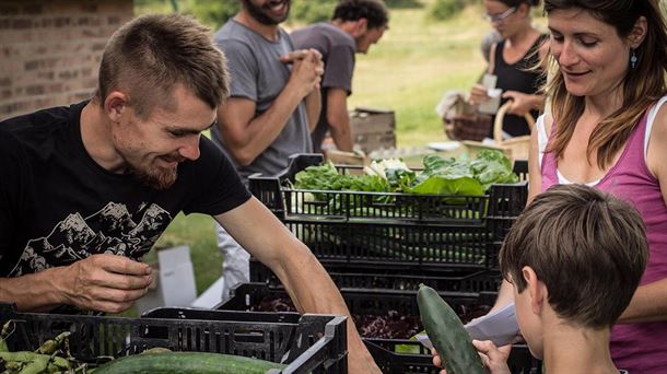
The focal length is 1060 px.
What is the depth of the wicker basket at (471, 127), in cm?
763.7
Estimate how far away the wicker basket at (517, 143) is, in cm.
662.9
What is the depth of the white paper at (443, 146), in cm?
692.6
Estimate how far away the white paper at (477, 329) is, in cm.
300.4
